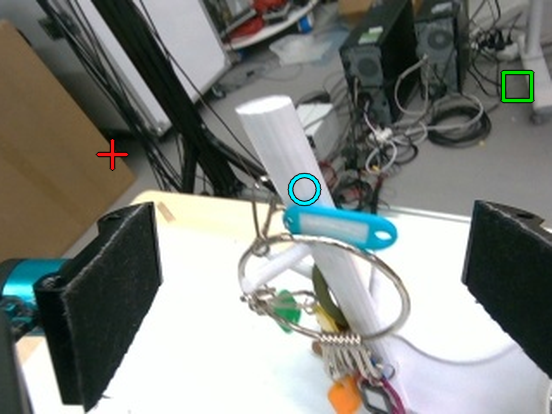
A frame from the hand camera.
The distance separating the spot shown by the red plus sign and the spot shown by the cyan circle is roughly 2.006 m.
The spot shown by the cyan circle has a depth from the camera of 0.143 m.
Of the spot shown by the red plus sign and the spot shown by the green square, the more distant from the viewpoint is the spot shown by the red plus sign.
